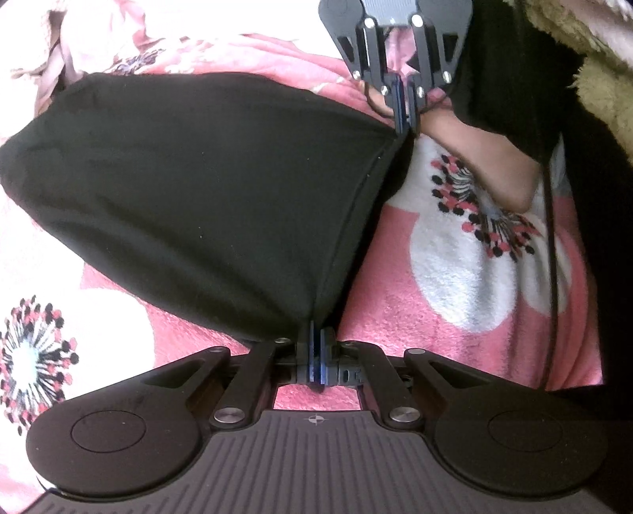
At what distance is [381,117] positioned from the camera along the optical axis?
0.28 metres

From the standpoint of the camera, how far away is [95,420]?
46 millimetres

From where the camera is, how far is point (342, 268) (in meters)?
0.18

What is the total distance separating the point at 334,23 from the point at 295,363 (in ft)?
0.87

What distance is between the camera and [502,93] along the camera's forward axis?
7.52 inches

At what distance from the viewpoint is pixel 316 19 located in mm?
267

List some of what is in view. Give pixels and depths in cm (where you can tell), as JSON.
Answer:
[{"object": "beige furry fabric", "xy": [586, 79]}, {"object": "black cable", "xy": [552, 237]}, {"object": "pink floral blanket", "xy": [475, 257], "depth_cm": 20.7}, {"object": "black garment", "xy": [198, 178], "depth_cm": 20.7}]

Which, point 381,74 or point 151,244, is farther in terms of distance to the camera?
point 381,74

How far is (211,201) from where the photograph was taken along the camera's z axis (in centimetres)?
19.8

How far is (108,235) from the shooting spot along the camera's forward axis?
0.597 feet

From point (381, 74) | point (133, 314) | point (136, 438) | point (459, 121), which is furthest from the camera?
point (459, 121)

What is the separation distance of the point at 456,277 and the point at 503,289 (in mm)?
47

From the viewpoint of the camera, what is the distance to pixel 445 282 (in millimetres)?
195

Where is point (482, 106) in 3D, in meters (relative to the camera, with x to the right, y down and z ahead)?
(0.148, -0.137, 0.209)

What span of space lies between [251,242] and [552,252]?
0.28 meters

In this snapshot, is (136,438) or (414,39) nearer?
(136,438)

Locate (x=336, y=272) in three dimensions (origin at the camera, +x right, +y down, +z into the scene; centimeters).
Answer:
(1.2, 0.8, 18.1)

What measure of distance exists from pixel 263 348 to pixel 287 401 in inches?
2.52
